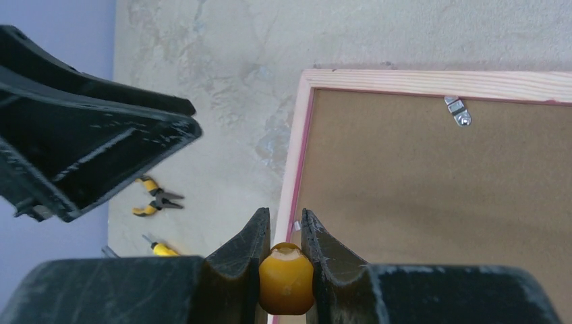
farther one between pixel (x=32, y=129) and pixel (x=477, y=268): pixel (x=32, y=129)
pixel (x=269, y=262) distance from lens (cm): 8.8
excess range of pixel (x=267, y=97) relative to pixel (x=416, y=15) (cm): 10.0
pixel (x=218, y=91) z-depth (cm): 35.9
